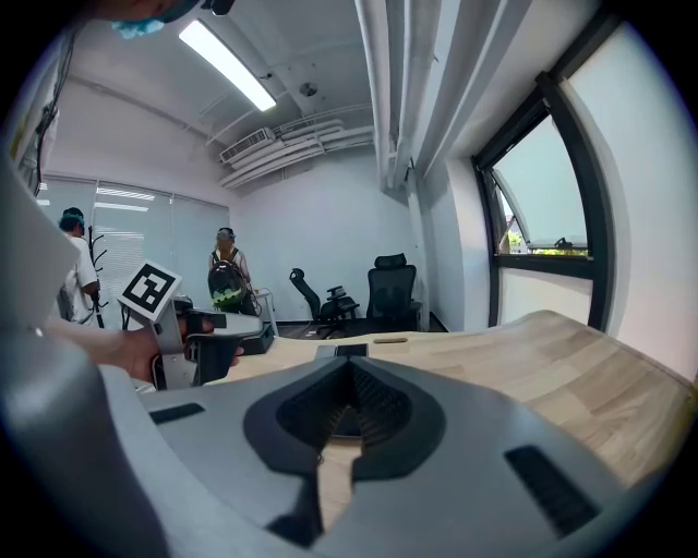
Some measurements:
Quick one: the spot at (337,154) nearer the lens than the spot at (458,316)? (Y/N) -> N.
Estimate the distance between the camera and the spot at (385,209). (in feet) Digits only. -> 7.1
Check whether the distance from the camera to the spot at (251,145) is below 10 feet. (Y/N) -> Y.
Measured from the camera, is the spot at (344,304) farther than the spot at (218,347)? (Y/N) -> Y.
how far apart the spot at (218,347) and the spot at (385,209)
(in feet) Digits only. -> 7.6
